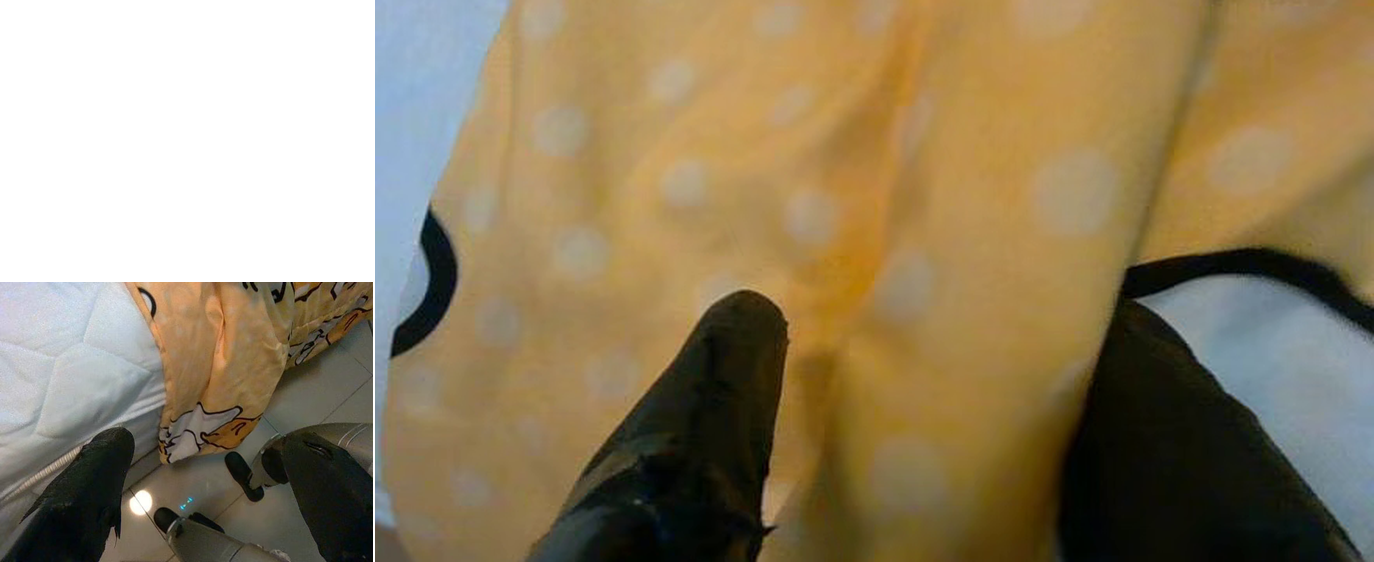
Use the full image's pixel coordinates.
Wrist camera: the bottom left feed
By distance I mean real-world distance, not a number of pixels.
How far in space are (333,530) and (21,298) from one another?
332 millimetres

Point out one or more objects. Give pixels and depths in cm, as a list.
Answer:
- floor (302, 392): 93.2 cm

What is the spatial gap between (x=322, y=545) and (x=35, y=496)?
340mm

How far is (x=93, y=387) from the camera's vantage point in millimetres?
258

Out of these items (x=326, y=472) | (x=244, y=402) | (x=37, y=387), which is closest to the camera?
(x=326, y=472)

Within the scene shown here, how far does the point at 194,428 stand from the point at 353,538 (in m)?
0.365

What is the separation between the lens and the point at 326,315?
0.459 metres

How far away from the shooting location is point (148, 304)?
262 millimetres

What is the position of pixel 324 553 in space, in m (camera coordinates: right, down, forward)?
(0.042, 0.039, 0.074)

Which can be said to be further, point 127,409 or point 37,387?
point 127,409

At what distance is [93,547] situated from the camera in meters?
0.069

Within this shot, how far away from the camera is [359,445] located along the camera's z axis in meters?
0.323

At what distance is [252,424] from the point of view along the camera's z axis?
47.2 cm

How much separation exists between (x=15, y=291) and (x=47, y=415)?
14.0cm

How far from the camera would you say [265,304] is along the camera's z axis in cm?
31.9

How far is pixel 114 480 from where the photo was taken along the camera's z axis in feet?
0.263

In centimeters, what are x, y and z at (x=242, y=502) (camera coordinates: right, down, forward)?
(17.9, 26.0, 80.9)

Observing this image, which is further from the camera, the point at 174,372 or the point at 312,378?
the point at 312,378
